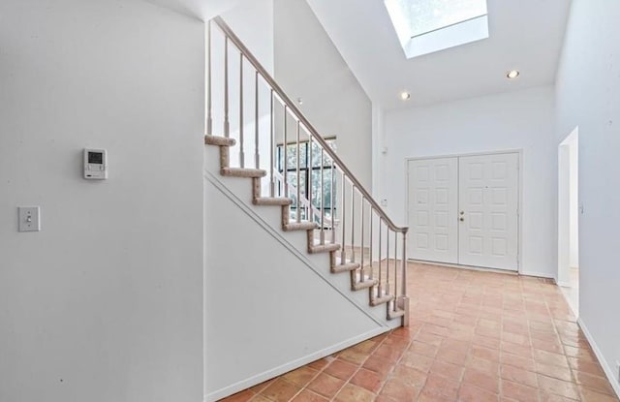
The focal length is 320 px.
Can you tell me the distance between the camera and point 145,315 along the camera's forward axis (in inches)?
67.9

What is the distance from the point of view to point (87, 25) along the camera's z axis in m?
1.53

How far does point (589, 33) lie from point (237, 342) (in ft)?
13.1

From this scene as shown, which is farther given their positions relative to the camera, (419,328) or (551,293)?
(551,293)

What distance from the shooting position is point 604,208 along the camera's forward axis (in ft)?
8.16

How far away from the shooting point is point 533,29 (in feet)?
13.7

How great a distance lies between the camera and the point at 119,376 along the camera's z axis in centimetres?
165

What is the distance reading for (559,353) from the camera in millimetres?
2611

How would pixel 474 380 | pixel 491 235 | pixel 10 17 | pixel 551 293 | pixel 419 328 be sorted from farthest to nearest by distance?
pixel 491 235 → pixel 551 293 → pixel 419 328 → pixel 474 380 → pixel 10 17

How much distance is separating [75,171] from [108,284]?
1.88 ft

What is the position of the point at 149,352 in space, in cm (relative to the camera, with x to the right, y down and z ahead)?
(-87, 82, 174)

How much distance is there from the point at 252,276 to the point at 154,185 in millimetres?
832

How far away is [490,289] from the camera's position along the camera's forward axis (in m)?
4.38

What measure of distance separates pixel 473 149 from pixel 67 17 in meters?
5.57

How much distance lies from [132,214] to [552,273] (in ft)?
18.9

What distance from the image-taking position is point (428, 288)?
441 cm

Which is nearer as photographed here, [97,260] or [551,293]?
[97,260]

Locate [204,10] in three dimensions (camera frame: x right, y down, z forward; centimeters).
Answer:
(-59, -107, 179)

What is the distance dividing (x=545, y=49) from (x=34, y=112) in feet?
18.3

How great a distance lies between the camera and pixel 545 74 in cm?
471

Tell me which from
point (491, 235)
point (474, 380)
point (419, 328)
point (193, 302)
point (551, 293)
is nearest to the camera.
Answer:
point (193, 302)

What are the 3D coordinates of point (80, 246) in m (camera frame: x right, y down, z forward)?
(-1.10, 0.22, 1.54)
